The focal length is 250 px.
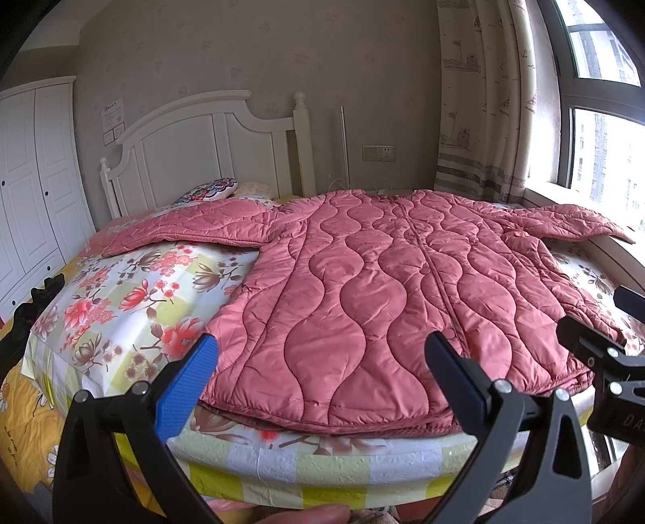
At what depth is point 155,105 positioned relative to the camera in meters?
1.083

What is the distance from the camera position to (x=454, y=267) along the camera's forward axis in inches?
9.43

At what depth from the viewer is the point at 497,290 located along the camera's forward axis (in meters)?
0.194

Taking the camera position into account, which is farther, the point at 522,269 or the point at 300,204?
the point at 300,204

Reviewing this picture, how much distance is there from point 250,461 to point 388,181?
1372mm

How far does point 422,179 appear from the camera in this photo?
1.257 m

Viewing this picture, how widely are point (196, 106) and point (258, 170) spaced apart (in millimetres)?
580

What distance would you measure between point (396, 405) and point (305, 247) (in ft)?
0.748

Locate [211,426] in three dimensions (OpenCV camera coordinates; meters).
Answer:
(-0.083, 0.120, 0.146)

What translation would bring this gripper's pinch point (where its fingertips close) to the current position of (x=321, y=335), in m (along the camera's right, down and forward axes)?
(0.000, 0.018, 0.055)

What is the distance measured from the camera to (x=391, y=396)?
136 millimetres

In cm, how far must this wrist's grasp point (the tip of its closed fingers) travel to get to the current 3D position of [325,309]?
8.1

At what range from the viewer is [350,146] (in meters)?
1.208

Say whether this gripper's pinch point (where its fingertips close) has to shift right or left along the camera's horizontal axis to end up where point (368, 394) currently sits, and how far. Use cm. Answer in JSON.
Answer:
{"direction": "right", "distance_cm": 3.0}

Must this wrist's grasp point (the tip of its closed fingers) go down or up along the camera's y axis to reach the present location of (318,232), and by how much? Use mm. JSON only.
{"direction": "up", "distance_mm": 85}

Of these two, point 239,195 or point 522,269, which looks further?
point 239,195

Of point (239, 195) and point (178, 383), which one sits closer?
point (178, 383)

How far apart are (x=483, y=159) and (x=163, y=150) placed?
67.81 inches

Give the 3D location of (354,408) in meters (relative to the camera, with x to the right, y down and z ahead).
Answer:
(0.021, 0.088, 0.135)

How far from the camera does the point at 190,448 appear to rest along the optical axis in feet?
0.423

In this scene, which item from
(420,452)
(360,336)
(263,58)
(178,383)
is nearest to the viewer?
(178,383)

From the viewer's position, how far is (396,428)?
5.18 inches

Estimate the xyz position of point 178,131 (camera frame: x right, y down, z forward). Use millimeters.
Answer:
(-873, -827, 1166)

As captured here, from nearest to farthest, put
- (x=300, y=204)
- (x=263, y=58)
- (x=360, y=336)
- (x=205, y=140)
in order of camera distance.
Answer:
(x=360, y=336)
(x=300, y=204)
(x=263, y=58)
(x=205, y=140)

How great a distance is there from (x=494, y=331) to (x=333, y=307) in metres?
0.136

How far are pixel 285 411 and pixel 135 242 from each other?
455mm

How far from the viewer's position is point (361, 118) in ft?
3.693
